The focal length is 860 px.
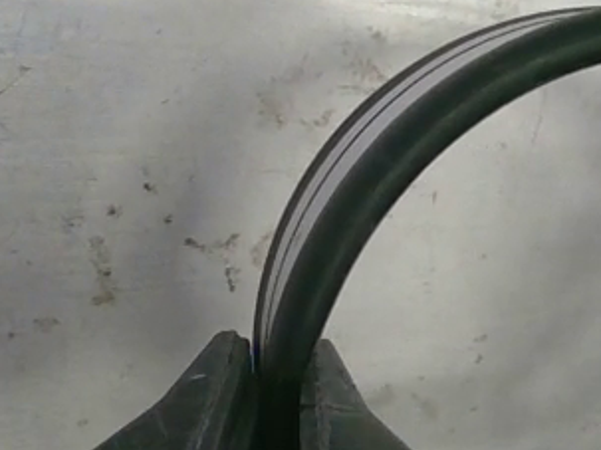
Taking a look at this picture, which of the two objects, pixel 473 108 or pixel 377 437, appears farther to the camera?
pixel 473 108

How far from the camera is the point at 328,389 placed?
111 millimetres

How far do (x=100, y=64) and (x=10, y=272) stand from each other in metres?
0.046

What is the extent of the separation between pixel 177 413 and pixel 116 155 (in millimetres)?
87

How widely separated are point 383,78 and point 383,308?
0.190 ft

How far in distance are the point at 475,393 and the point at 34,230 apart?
0.131 meters

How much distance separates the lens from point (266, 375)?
0.118 meters

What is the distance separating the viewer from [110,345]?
0.614ft

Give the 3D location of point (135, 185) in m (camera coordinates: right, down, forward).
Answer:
(-0.035, -0.008, 0.182)

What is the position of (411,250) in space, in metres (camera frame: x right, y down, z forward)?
(0.028, 0.007, 0.218)

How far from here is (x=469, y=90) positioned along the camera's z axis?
0.387 feet

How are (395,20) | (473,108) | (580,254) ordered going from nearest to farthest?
1. (473,108)
2. (395,20)
3. (580,254)

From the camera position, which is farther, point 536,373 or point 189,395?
point 536,373

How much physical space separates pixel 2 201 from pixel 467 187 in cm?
11.4

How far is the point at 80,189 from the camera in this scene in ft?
0.579

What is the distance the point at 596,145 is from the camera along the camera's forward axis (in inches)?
9.44

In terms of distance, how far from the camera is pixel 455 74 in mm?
122

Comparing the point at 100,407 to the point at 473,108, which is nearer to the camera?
the point at 473,108

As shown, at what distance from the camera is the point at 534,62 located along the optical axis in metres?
0.119

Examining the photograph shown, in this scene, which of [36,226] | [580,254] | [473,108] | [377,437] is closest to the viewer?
[377,437]

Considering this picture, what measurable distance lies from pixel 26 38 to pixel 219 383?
8.8cm

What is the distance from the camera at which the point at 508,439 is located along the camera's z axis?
25.0 centimetres

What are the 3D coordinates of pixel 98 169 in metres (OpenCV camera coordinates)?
(-0.042, -0.011, 0.177)
